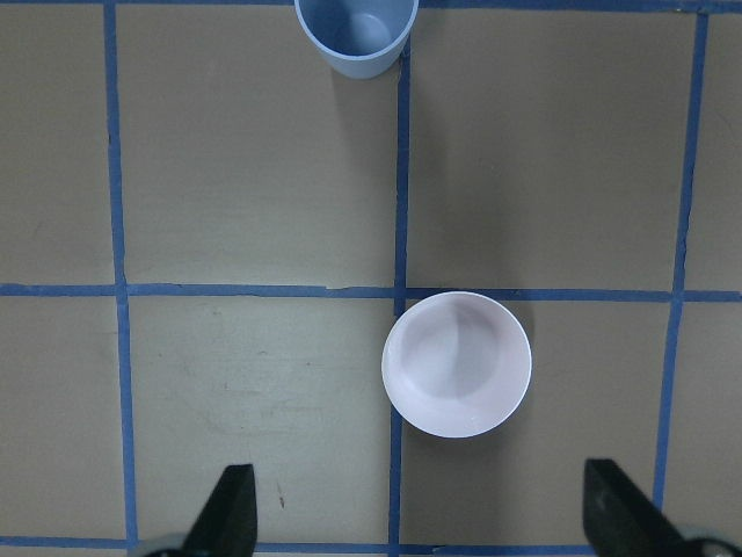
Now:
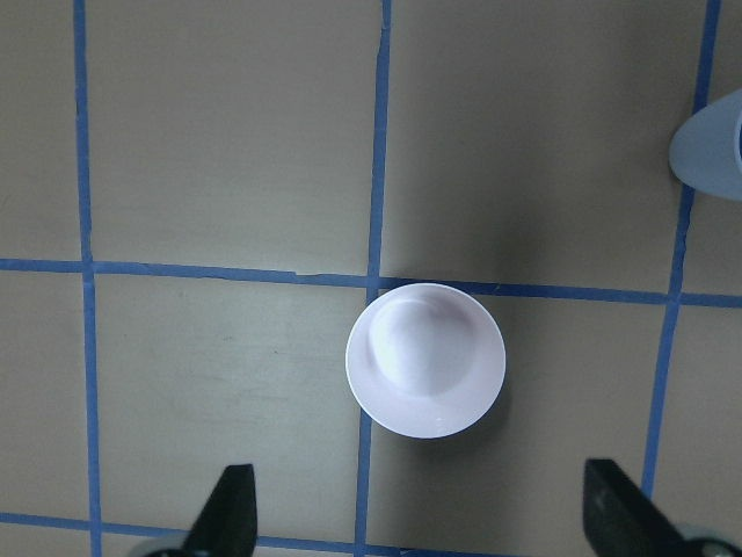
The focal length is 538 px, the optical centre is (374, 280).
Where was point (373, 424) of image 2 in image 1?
[404, 428]
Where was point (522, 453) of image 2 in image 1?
[544, 447]
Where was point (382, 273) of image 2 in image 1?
[408, 284]
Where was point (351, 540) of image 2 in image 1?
[385, 541]
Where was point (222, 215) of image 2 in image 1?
[253, 235]
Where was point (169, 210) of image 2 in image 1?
[202, 232]
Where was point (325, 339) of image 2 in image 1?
[355, 349]
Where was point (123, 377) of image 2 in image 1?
[158, 396]
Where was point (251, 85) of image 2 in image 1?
[279, 111]
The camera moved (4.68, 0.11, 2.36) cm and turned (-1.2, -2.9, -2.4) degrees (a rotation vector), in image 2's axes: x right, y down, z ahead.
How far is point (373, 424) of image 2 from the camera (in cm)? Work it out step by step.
Match in image 1: (404, 428)
Lens distortion: small
With the camera's turn undone = (404, 428) rotated by (1.2, 2.9, 2.4) degrees = (425, 418)
Disparity in x = 425 - 373 = 52 px
Pixels from centre = 425 - 374 = 51 px
Depth = (focal length · move right - pixels from centre · move ahead) / disparity = (538 · 4.68 - 51 · 2.36) / 52 = (2517.84 - 120.36) / 52 = 2397.48 / 52 = 46.1 cm
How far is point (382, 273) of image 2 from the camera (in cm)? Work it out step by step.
Match in image 1: (408, 284)
Lens distortion: small
With the camera's turn undone = (408, 284) rotated by (1.2, 2.9, 2.4) degrees = (435, 275)
Disparity in x = 435 - 382 = 53 px
Pixels from centre = 435 - 374 = 61 px
Depth = (focal length · move right - pixels from centre · move ahead) / disparity = (538 · 4.68 - 61 · 2.36) / 53 = (2517.84 - 143.96) / 53 = 2373.88 / 53 = 44.8 cm
